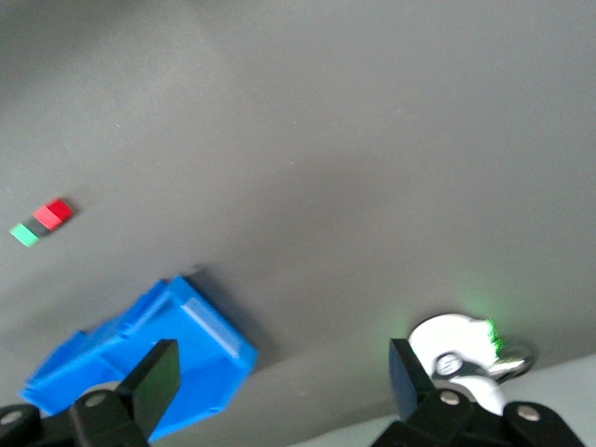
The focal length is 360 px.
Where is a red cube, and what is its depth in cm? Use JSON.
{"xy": [54, 213], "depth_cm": 64.6}
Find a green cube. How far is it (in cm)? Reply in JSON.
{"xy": [20, 232], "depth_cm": 67.6}
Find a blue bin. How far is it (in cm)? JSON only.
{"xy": [218, 358], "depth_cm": 77.3}
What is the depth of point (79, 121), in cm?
58.4
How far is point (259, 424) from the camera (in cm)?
93.3
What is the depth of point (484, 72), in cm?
52.3
